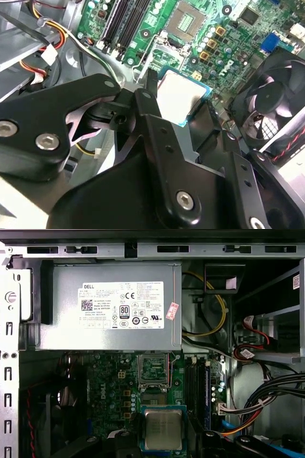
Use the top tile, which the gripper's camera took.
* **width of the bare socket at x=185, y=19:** 39 millimeters
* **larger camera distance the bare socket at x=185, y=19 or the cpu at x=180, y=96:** the bare socket
